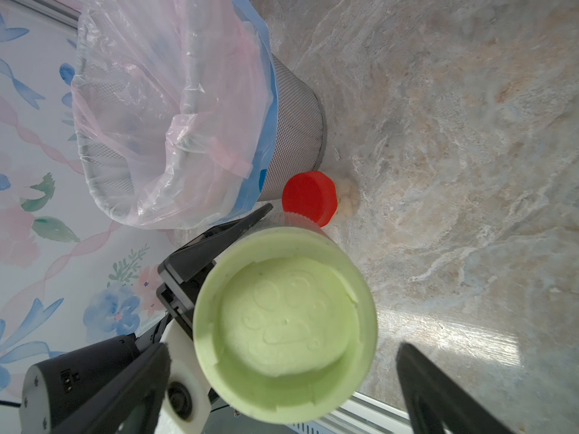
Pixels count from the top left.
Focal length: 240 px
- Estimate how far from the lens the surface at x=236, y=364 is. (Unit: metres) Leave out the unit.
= 0.107
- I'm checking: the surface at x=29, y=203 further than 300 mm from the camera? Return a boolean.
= true
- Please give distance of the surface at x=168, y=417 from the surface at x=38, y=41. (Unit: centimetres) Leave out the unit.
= 81.6
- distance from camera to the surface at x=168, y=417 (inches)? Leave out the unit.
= 4.1
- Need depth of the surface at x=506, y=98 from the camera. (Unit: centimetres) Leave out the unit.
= 29.5
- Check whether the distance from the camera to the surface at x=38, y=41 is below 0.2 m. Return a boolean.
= false
